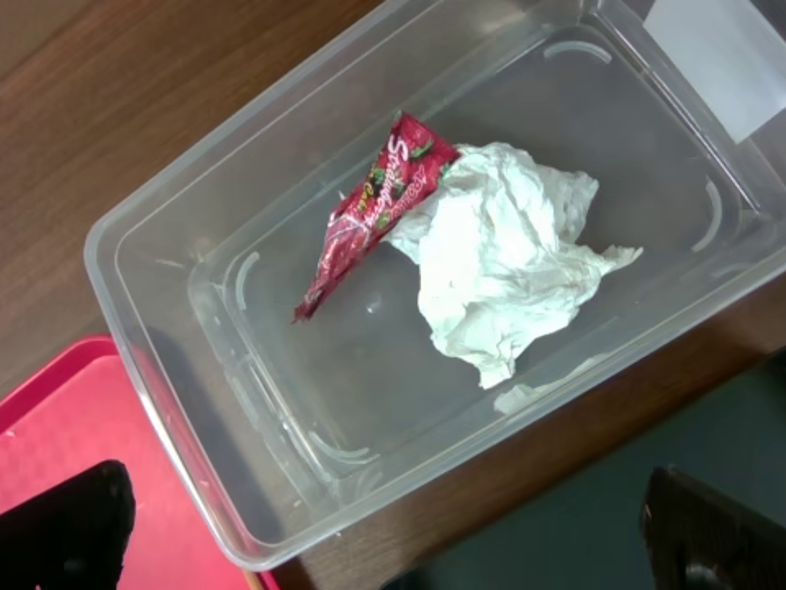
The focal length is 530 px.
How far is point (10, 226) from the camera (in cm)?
40.3
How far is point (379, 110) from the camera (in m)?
0.32
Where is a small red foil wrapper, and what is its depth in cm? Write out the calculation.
Position in the image: (418, 154)
Endpoints: (301, 318), (431, 131)
Span in the image = √((431 - 301)² + (318 - 131)²) = 228 px
Real span ≈ 13.3 cm
Depth = focal length × real span / span in the image = 530 × 13.3 / 228 = 30.9 cm
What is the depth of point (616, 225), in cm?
30.3
